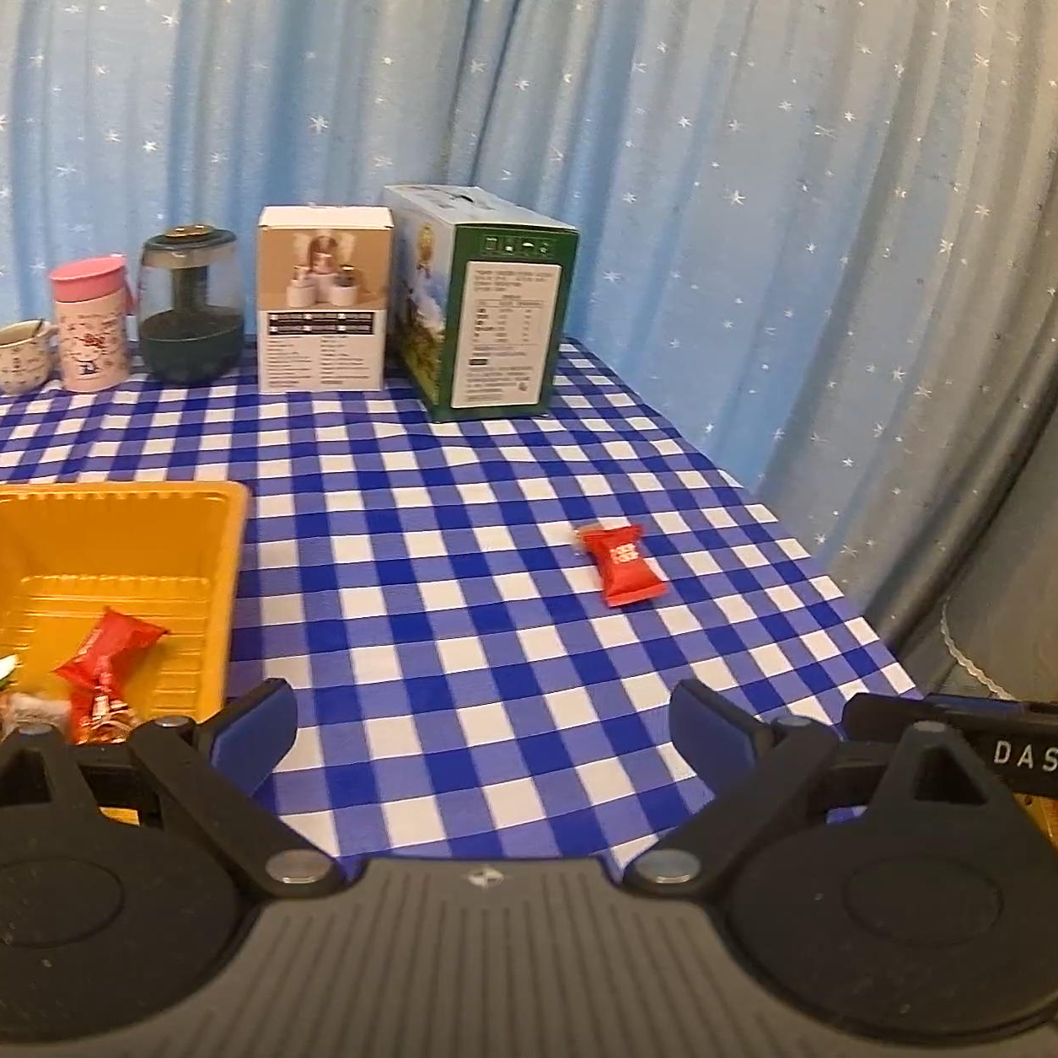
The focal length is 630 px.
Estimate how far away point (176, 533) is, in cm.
39.9
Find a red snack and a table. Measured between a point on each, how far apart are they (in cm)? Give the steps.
Red snack: at (623, 564), depth ≈ 46.5 cm
Table: at (466, 641), depth ≈ 41.6 cm
Gap across the image ≈ 12.6 cm
Depth gap = 46.5 − 41.6 = 4.9 cm
Total distance = √(gap across the image² + depth gap²) = √(12.6² + 4.9²) = 13.5 cm
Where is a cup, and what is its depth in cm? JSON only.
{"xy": [20, 357], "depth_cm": 55.3}
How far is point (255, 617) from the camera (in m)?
0.401
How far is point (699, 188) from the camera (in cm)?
79.8
